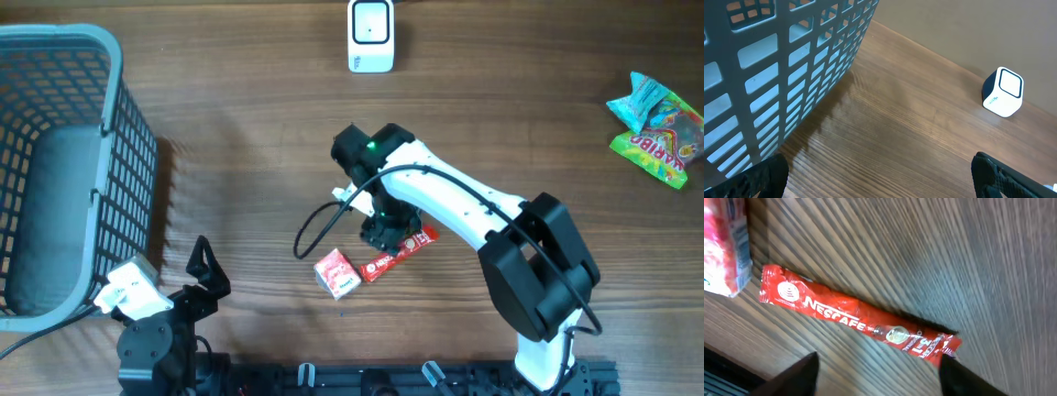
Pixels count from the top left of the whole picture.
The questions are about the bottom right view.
Query: I want to touch the red Nescafe stick sachet at pixel column 858, row 317. How should I move, in my own frame?
Result: left by 1.5 cm; up by 0.1 cm; forward by 4.3 cm
